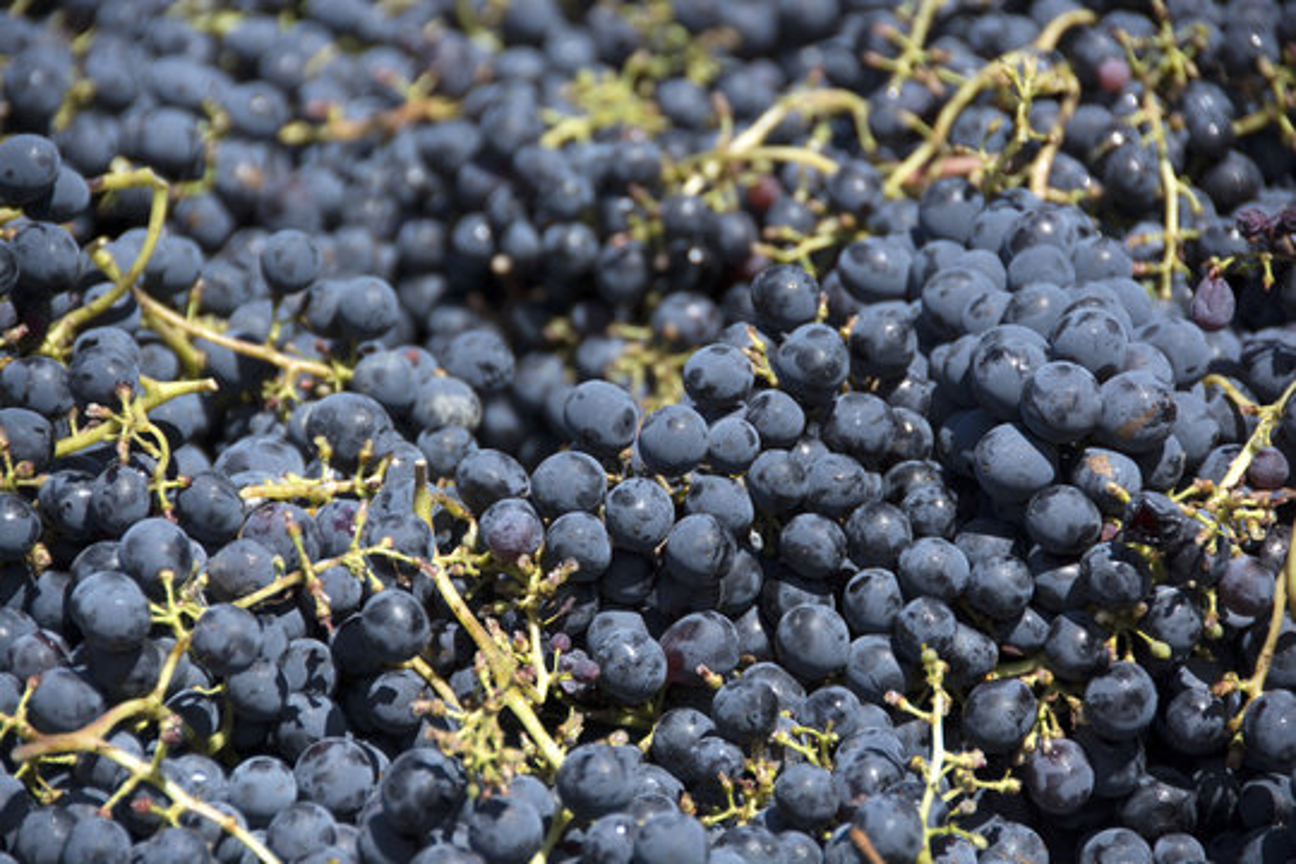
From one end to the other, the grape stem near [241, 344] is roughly 1.6 inches.
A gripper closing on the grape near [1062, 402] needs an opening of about 0.5 inches.
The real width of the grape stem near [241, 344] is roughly 0.1 inches.
